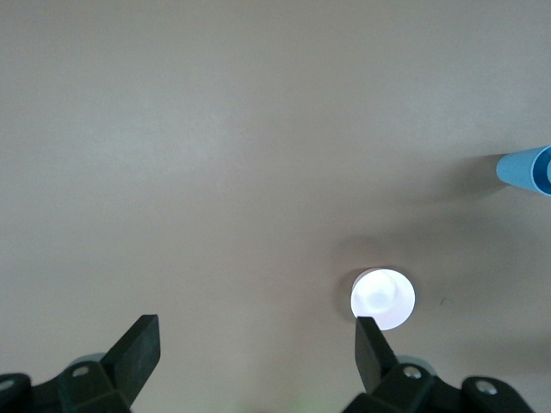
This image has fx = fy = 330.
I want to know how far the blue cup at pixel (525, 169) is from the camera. 52.0 centimeters.
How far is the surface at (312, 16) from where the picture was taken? 57.0 centimeters.
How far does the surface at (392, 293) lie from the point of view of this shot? 65.0 centimeters.
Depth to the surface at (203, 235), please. 63.6 centimeters.
